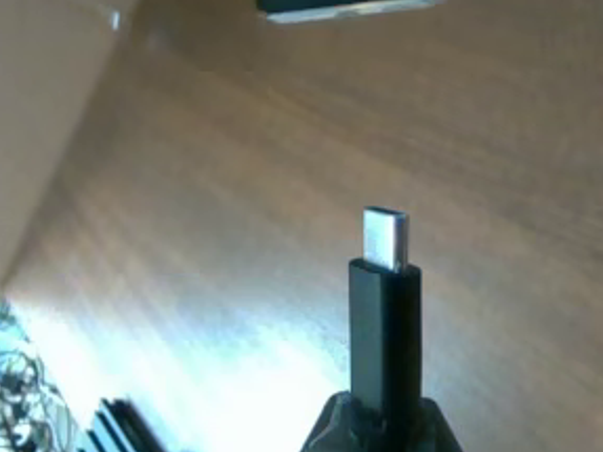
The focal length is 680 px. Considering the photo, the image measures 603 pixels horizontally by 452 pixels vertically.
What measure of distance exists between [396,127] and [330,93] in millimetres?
90

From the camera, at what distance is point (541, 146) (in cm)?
42.1

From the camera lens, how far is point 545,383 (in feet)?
1.257

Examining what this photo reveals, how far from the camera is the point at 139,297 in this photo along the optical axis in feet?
2.344

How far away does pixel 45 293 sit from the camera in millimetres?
868

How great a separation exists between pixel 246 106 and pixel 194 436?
11.83 inches

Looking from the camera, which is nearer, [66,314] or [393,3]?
[393,3]

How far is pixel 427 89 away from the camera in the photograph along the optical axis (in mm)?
503

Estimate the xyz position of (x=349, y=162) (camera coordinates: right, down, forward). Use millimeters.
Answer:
(40, -51, 545)

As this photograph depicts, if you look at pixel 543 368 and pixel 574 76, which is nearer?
pixel 543 368

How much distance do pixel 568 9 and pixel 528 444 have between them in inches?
10.97

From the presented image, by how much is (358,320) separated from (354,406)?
0.011 metres

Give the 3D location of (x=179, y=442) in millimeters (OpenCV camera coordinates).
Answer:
(-100, 182, 611)

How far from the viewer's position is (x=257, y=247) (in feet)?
1.975

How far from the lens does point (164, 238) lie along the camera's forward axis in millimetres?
710

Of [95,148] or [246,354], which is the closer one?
[246,354]

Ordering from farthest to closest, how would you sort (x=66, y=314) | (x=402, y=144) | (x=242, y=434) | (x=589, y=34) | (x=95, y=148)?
1. (x=95, y=148)
2. (x=66, y=314)
3. (x=242, y=434)
4. (x=402, y=144)
5. (x=589, y=34)

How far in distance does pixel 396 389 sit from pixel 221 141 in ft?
2.000

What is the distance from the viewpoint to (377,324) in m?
0.091

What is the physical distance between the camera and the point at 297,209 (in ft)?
1.893

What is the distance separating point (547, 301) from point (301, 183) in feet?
0.820

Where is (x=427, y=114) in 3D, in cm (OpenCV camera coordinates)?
(9.4, -8.3, 49.7)

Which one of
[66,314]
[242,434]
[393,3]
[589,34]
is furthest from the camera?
[66,314]
